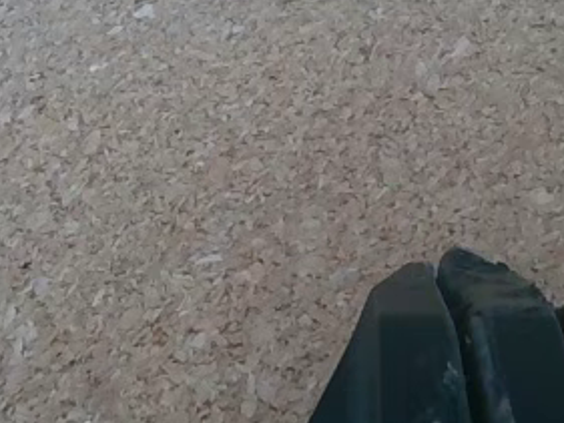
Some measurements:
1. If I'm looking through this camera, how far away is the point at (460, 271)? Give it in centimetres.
roughly 9.5 cm
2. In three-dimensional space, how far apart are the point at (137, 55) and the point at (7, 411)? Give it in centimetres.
roughly 7.0 cm
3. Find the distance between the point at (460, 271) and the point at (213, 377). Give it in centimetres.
roughly 3.4 cm
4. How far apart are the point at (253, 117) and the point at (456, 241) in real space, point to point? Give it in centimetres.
roughly 4.2 cm
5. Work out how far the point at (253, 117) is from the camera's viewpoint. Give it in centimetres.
roughly 13.3 cm
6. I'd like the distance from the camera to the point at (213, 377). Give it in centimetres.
roughly 10.3 cm
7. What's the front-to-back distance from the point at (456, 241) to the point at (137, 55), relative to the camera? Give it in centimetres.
roughly 3.7 cm
